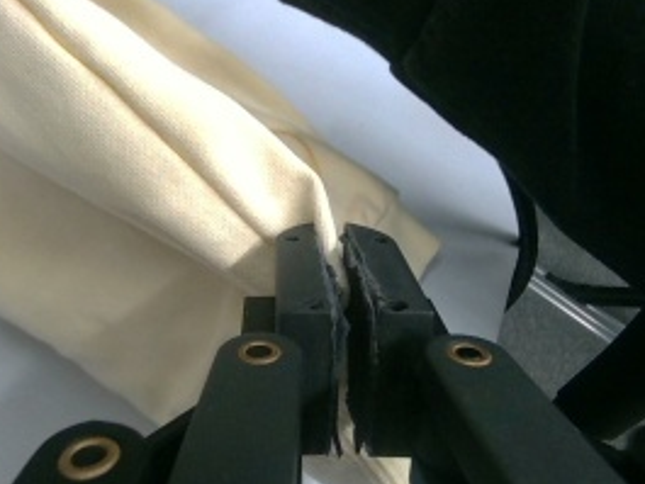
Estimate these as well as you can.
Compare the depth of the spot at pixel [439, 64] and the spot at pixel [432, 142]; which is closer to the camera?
The spot at pixel [439, 64]
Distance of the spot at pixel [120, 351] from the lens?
Approximately 18.2cm
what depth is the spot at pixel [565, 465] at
Approximately 5.3cm
